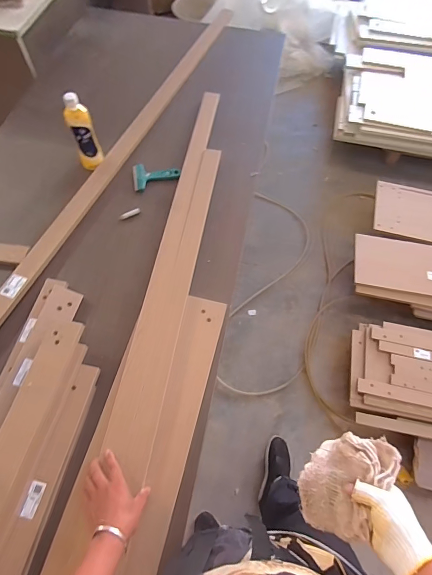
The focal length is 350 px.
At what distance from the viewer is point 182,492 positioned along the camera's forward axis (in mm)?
682

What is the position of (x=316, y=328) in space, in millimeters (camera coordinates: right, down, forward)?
(428, 179, 1486)

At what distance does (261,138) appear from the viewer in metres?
1.137

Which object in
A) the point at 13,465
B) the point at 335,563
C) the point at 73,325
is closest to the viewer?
the point at 335,563

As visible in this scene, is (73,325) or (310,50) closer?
(73,325)

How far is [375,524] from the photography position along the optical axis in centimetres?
47.2

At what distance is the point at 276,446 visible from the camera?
1257mm

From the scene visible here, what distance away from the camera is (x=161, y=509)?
2.163 feet

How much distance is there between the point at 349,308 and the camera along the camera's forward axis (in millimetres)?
1558

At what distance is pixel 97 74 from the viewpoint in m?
1.331

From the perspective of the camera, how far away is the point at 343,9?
2.214 meters

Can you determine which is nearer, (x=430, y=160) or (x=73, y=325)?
(x=73, y=325)

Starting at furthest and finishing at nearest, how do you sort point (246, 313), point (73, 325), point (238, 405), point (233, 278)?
point (246, 313), point (238, 405), point (233, 278), point (73, 325)

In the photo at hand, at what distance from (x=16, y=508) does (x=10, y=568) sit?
9.2 centimetres

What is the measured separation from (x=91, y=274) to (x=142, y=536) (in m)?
0.601

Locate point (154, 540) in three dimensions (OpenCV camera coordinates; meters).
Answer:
(-0.115, 0.471, 0.636)

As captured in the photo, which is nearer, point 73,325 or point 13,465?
point 13,465

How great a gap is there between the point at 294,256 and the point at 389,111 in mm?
850

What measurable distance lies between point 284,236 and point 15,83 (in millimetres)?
1606

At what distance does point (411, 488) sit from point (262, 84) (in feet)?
5.091

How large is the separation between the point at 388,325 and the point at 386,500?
38.97 inches

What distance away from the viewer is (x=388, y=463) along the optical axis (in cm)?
52.3

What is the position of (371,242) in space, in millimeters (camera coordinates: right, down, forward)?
(647, -186, 1461)
